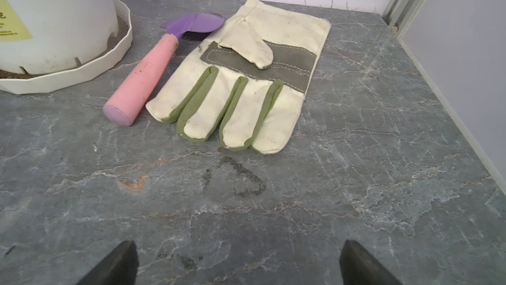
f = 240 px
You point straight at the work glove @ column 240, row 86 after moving 0.002 m right and 0.009 m up.
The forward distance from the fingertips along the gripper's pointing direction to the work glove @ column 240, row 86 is 0.165 m.
